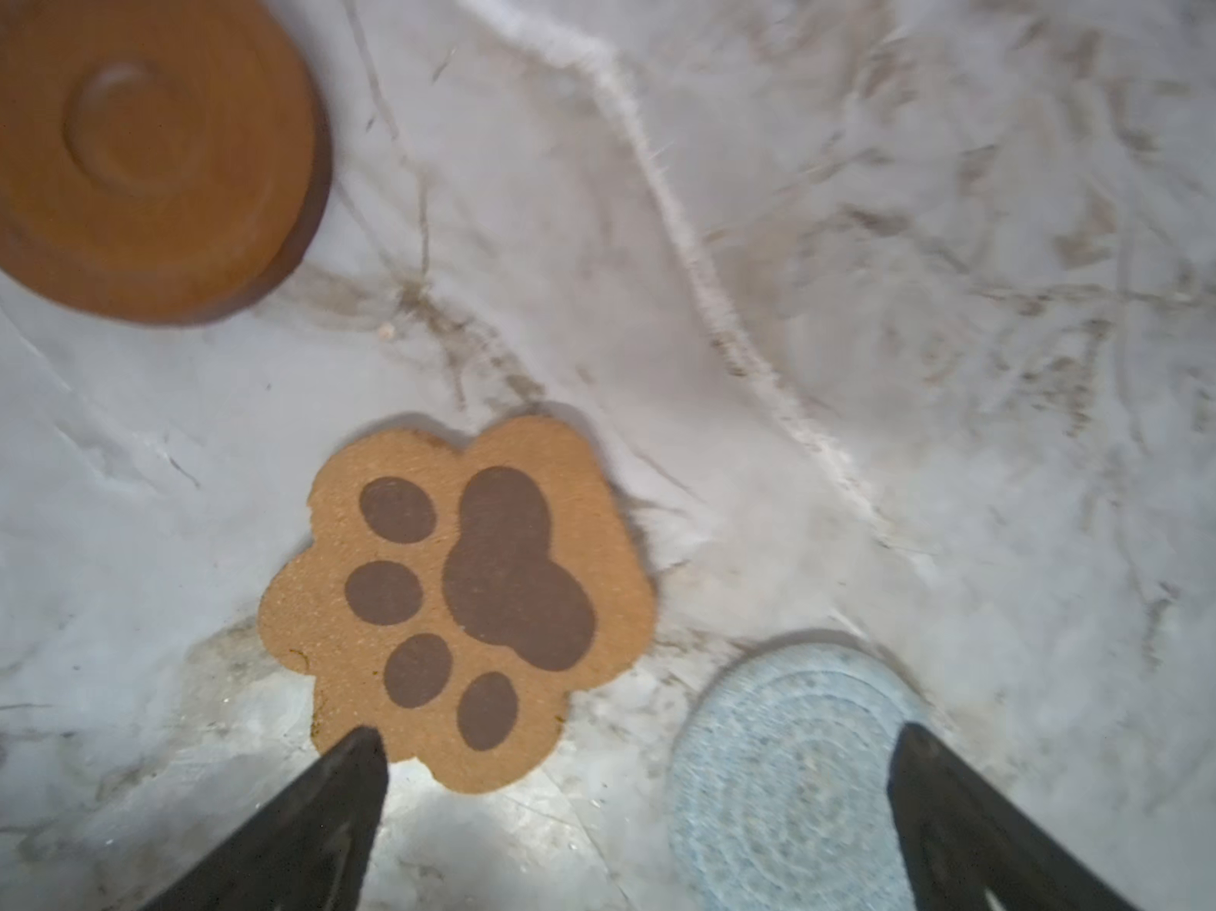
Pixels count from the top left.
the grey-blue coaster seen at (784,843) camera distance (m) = 0.188
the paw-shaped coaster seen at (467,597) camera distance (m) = 0.172
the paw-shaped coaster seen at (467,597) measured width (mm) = 114
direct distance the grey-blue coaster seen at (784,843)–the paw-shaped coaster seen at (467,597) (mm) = 142
